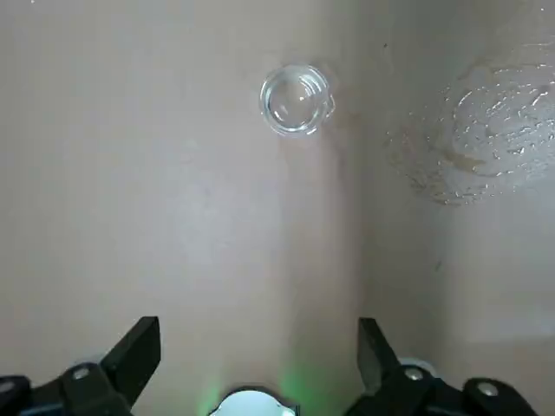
**Depth to the point at (101, 83), please. I need it in centimetres. Reply in plain English.**
Looks like 53.7 cm.

**Is the point at (253, 74) more distant from the camera than 85 cm? Reply YES or NO.**
NO.

**What's the depth of the point at (542, 81) in this frame? I need it in centimetres. Reply in plain English.**
About 53.3 cm from the camera.

**distance camera the point at (453, 237)
I need it in centimetres. Reply in plain English.**
The depth is 60.9 cm.

**The point at (305, 233) — depth? I need it in centimetres. Reply in plain English.**
Somewhere near 60.8 cm.

**Estimate how far the point at (542, 81) lies from the point at (253, 74) in the physical scene. I need it in centimetres. Reply in plain English.**
It's about 46.1 cm.

**Would you say the point at (287, 104) sits under 25 cm away from the camera? Reply YES or NO.**
NO.

